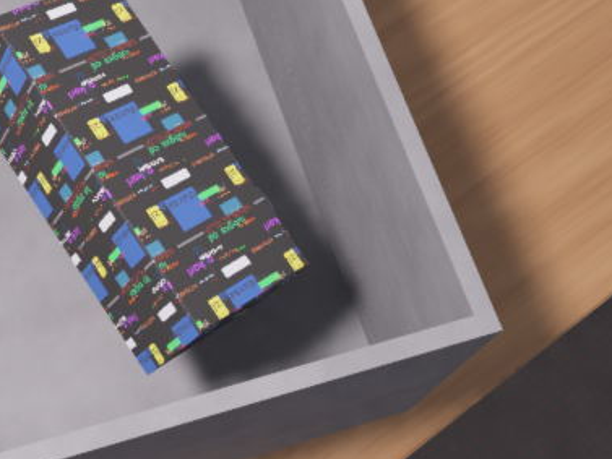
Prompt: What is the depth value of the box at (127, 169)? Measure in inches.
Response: 19.3 inches

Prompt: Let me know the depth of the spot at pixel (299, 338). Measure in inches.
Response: 24.7 inches

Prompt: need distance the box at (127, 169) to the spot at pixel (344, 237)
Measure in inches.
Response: 6.7 inches

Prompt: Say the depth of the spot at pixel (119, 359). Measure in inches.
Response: 23.8 inches

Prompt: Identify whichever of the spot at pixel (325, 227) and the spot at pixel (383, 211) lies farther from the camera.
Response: the spot at pixel (325, 227)

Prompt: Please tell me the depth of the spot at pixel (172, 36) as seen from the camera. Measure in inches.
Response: 27.1 inches

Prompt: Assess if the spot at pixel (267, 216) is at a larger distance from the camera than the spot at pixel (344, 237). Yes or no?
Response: no

